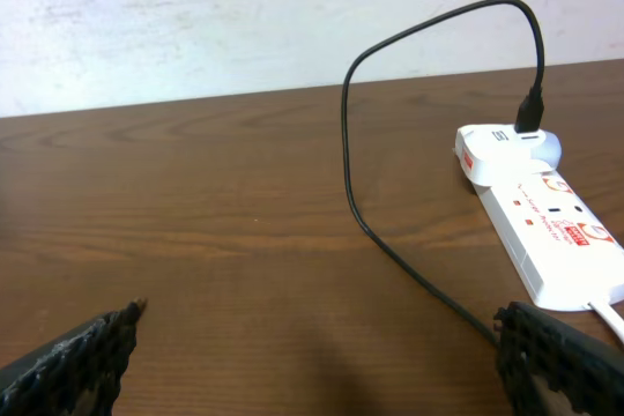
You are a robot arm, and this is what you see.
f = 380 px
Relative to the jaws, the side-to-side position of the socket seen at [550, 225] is 17 cm right.
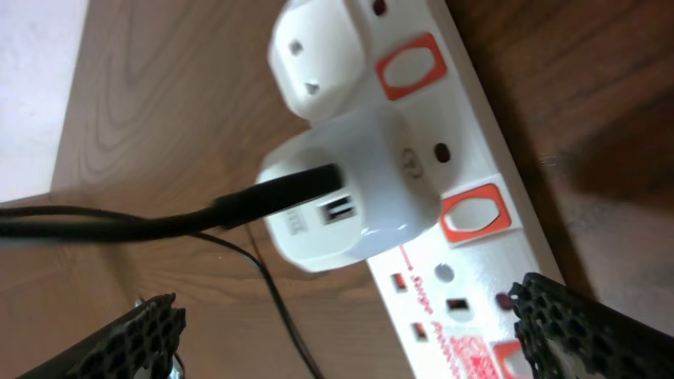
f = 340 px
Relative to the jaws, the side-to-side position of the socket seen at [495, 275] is 5 cm right.
